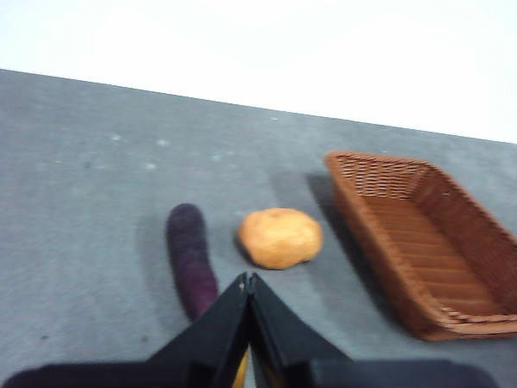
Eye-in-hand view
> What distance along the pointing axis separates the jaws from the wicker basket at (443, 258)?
0.327 metres ahead.
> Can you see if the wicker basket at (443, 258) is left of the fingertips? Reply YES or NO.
NO
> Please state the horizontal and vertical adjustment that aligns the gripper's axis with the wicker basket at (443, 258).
The gripper should go 0.246 metres to the right and 0.163 metres down.
